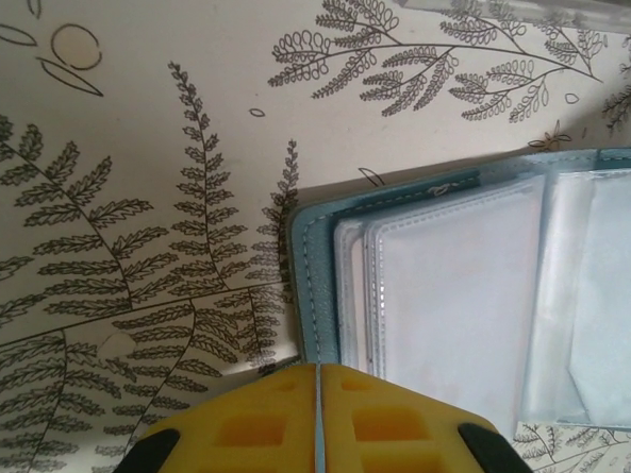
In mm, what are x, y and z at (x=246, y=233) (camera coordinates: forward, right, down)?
(93, -15, -1)

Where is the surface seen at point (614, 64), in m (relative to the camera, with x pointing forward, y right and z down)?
(0.132, 0.096, -0.055)

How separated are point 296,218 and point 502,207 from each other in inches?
2.34

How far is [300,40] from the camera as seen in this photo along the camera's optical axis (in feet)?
0.28

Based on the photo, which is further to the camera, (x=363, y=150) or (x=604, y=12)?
(x=604, y=12)

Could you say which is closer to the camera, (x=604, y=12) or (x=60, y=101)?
(x=60, y=101)

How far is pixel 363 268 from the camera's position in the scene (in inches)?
3.94

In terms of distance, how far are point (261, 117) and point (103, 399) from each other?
69 mm

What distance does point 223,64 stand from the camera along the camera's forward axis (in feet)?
0.26

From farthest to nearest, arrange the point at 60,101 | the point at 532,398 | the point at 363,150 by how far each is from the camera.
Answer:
the point at 532,398
the point at 363,150
the point at 60,101

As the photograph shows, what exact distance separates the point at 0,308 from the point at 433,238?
0.09 meters

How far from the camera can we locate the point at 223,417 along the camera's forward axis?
0.07 metres

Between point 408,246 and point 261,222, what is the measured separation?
1.45 inches

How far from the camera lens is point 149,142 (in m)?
0.08

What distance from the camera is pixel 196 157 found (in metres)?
0.08

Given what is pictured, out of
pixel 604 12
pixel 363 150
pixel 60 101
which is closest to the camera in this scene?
pixel 60 101

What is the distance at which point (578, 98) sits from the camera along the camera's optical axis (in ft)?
0.42

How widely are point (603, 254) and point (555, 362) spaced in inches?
1.61

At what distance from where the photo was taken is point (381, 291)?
103 millimetres

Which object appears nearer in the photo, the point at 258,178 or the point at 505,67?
the point at 258,178

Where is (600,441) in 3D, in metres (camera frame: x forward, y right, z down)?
(0.210, 0.143, 0.103)

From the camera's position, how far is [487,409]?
0.13 meters

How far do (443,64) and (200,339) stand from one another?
0.09 meters
